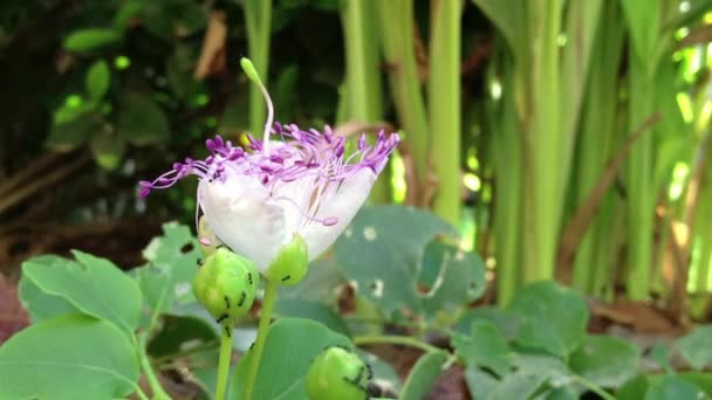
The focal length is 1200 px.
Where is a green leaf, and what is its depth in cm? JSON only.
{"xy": [389, 254], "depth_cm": 31.1}
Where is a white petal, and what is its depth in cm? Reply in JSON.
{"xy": [244, 218], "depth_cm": 20.9}
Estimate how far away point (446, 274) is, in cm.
31.7
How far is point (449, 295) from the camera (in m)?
0.31
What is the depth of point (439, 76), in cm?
36.5
